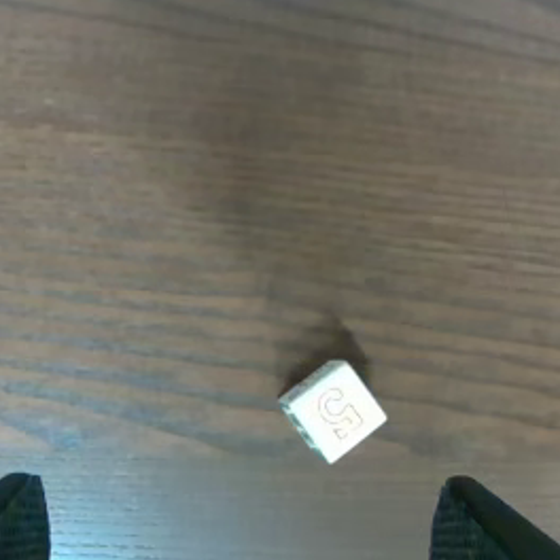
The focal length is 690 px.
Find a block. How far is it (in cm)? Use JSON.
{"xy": [329, 406], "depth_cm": 28.0}
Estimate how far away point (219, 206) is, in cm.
31.7
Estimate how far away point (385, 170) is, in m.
0.33
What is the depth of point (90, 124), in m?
0.32
